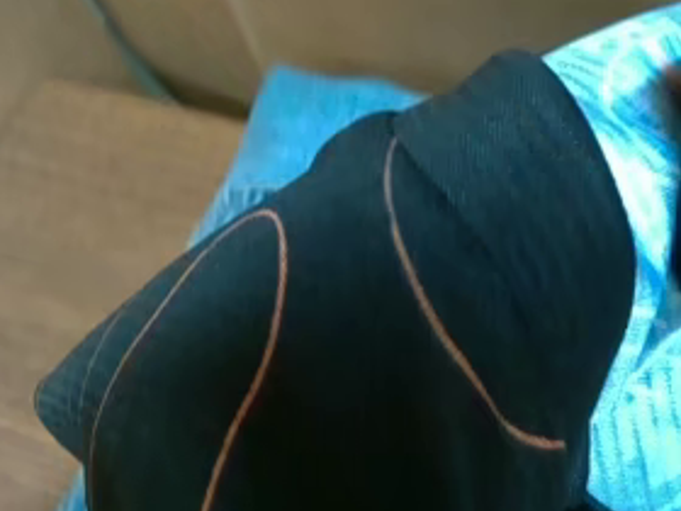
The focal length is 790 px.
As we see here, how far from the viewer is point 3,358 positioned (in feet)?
1.15

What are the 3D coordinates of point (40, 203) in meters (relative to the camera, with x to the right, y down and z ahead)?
(-0.140, -0.025, 0.390)

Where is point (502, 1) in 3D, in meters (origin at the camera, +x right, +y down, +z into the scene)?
(0.057, -0.090, 0.272)

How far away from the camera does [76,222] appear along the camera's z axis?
377 mm

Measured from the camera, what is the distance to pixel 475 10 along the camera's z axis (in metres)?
0.28

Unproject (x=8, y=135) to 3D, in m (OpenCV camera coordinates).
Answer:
(-0.163, -0.060, 0.412)

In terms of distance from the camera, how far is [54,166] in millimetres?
398

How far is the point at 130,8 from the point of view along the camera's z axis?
392mm

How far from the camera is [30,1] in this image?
1.307ft

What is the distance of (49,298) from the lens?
0.36 metres

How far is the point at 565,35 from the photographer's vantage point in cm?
27.3

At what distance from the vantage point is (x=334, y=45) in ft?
1.12
